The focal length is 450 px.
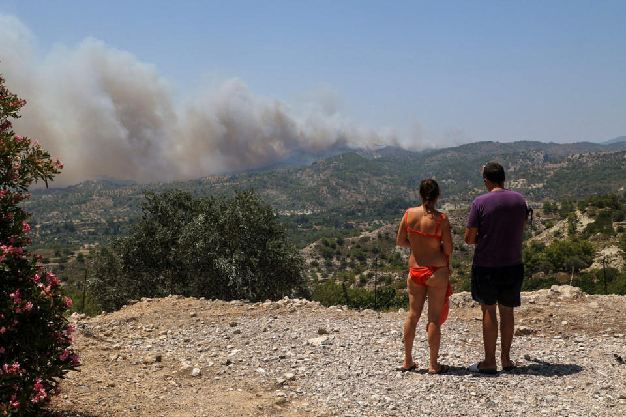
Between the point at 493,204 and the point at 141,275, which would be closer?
the point at 493,204

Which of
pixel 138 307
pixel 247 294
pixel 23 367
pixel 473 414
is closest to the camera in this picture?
pixel 23 367

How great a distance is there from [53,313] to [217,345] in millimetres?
5044

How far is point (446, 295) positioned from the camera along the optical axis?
6.28 meters

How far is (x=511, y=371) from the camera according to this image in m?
6.45

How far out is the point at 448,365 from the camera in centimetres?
689

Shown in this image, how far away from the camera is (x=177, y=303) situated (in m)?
12.8

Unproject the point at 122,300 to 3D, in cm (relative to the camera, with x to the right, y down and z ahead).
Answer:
(-1269, 612, 3030)

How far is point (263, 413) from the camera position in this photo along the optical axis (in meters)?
5.69

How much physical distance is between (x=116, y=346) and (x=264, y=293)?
59.8ft

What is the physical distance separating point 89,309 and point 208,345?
26982mm

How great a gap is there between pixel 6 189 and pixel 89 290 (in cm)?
3278

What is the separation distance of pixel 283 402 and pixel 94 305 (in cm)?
3038

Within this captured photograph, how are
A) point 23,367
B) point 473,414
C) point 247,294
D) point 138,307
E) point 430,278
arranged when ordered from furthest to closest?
point 247,294 → point 138,307 → point 430,278 → point 473,414 → point 23,367

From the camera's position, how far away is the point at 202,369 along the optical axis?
25.5 ft

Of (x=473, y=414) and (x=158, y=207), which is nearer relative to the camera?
(x=473, y=414)

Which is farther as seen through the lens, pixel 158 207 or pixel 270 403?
pixel 158 207

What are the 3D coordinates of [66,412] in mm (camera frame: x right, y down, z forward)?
(-3091, 2558, 5695)

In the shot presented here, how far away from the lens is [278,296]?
92.5 ft

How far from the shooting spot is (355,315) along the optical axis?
11.0 metres

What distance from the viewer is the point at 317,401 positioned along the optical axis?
6.03 meters

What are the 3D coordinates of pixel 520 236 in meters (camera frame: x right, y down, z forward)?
(2.77, 0.37, 6.04)

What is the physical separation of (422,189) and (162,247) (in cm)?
2705
